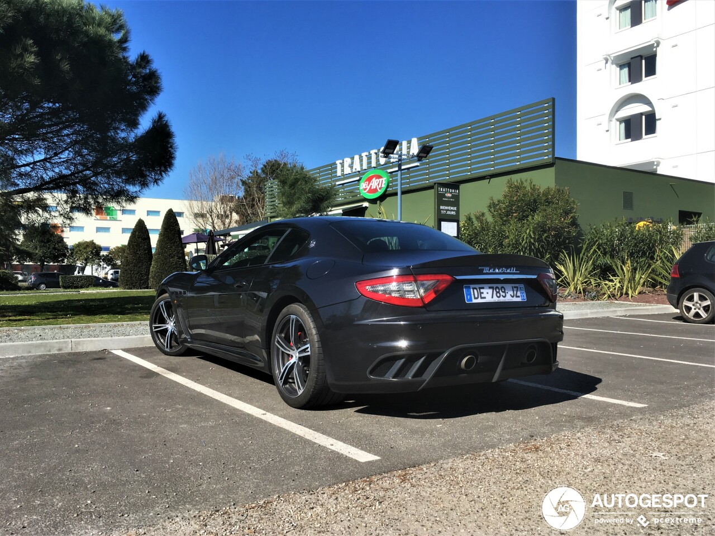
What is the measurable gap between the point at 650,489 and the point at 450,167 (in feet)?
62.1

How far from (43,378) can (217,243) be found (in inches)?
922

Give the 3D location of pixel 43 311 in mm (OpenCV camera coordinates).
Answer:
(-6366, 879, 11688)

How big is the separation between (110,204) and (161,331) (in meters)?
5.68

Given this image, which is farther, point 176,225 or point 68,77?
point 176,225

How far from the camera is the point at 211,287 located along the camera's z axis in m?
5.23

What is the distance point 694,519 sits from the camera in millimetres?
2336

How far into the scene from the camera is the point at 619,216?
1862 cm

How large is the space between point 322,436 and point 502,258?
66.3 inches

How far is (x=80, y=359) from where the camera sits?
6.11 metres

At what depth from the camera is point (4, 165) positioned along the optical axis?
9242mm

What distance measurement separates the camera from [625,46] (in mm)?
32031

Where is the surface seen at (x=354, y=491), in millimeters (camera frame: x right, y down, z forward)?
(-14, 1014, 2617)

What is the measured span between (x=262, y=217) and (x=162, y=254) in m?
20.9

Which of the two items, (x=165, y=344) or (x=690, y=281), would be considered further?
(x=690, y=281)

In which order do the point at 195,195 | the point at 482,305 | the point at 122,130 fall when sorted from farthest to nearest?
1. the point at 195,195
2. the point at 122,130
3. the point at 482,305

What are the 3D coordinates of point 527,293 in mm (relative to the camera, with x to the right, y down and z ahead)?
(1185, 181, 4023)

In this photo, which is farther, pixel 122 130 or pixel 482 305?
pixel 122 130

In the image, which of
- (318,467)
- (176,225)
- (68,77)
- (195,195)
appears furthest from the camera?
(195,195)

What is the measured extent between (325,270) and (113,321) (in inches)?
254

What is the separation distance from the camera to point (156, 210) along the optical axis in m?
71.9

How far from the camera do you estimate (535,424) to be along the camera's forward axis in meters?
3.70

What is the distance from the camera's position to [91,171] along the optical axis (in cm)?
1023
